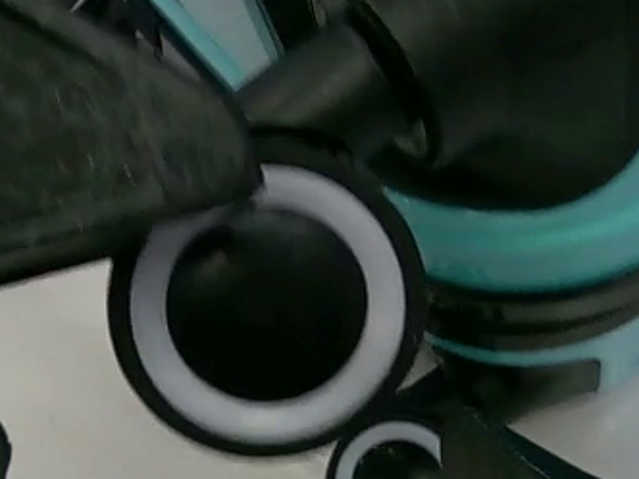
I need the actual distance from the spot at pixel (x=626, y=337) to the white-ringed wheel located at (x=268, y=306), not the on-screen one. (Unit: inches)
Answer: 6.6
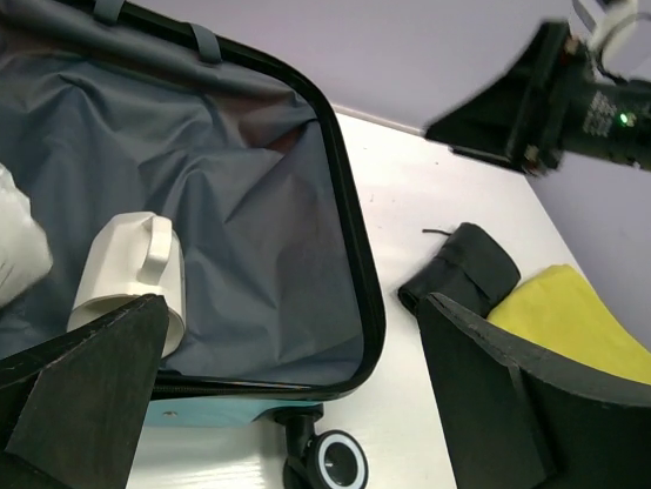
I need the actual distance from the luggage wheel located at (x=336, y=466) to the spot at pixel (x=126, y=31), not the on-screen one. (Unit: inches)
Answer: 19.0
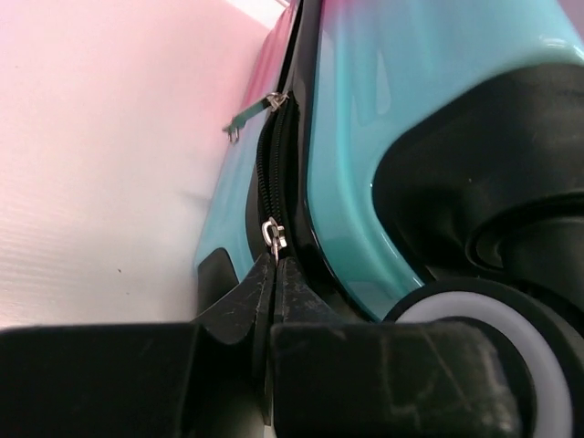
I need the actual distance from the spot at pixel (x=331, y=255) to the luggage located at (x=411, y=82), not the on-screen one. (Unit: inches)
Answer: 3.1
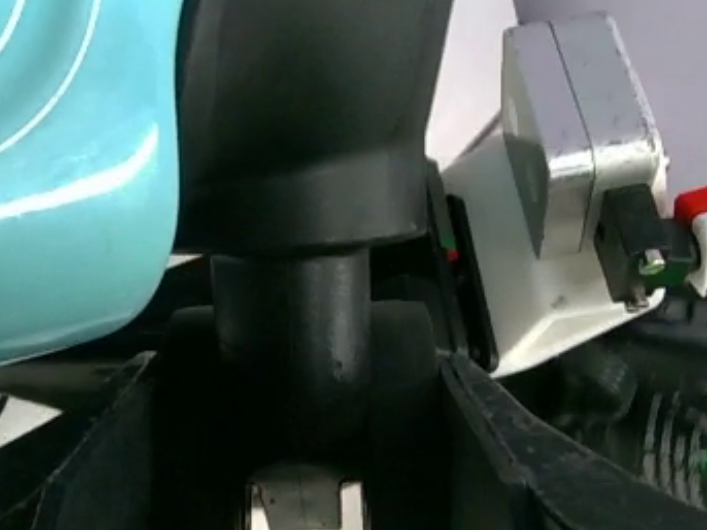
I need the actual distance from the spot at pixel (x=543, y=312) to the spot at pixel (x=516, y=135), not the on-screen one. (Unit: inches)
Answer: 1.7
